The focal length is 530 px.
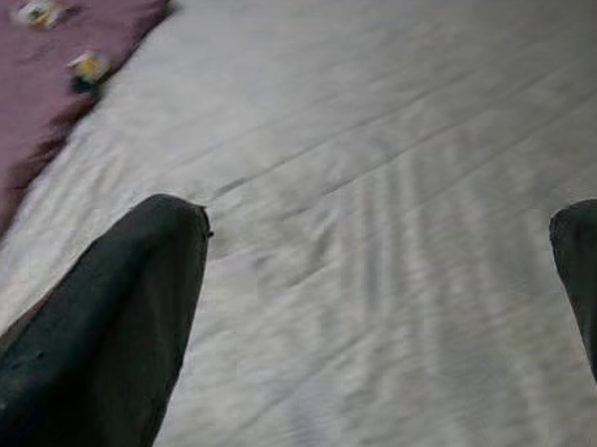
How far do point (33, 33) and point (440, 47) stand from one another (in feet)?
2.614

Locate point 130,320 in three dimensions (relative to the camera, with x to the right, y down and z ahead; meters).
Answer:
(-0.021, 0.012, 0.071)

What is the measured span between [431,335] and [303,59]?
2.098 ft

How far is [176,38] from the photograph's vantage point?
1.078 m

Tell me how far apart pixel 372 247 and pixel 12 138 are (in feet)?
1.777

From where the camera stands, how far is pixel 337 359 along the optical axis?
0.487 m

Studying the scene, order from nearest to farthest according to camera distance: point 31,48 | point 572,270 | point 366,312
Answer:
1. point 572,270
2. point 366,312
3. point 31,48

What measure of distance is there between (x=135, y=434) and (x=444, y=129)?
2.463 ft

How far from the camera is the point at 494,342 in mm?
486

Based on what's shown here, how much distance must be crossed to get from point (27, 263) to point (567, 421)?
1.850 feet

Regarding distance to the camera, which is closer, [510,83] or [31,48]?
[510,83]

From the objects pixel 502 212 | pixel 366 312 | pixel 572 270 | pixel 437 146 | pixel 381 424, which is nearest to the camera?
pixel 572 270

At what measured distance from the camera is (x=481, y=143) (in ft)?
2.412

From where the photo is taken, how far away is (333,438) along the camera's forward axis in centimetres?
43.3

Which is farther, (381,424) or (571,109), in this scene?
(571,109)

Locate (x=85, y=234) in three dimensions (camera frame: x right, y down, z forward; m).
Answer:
(-0.249, 0.012, 0.644)

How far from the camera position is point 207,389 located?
476 mm

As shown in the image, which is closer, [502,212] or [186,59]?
[502,212]

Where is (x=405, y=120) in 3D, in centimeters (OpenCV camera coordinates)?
(16.4, -15.8, 79.1)

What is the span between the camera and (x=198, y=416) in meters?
0.459

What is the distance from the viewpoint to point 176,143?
2.560 ft

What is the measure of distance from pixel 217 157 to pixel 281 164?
0.092m

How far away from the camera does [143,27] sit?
109.1cm
